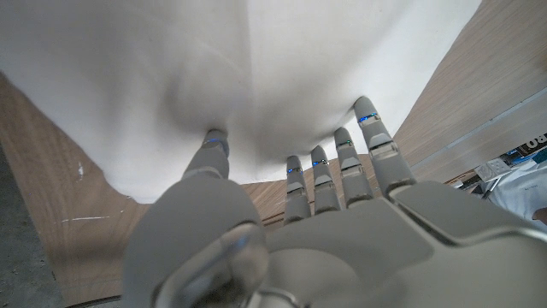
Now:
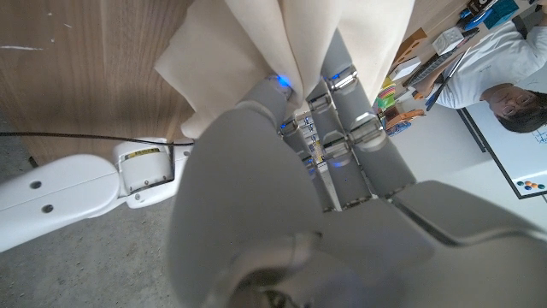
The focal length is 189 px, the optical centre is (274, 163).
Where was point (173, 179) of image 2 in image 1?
out of view
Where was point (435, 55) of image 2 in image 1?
[476, 176]
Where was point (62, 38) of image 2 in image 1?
[132, 208]
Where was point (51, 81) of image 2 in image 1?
[105, 233]
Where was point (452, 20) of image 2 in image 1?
[496, 155]
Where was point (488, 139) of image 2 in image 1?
out of view
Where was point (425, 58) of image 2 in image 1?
[465, 179]
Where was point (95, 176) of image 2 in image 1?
out of view
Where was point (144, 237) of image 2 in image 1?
out of view
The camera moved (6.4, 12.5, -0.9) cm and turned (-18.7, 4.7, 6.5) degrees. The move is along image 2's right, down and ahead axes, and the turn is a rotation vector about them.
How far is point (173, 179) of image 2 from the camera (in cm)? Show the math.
Match in image 1: out of view, so can't triangulate
Depth by eye ≈ 27.0 cm
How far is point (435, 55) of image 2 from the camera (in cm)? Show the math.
Match in image 1: (476, 176)
Lens distortion: small, but non-square pixels can throw off triangulation
Depth by eye ≈ 82.4 cm
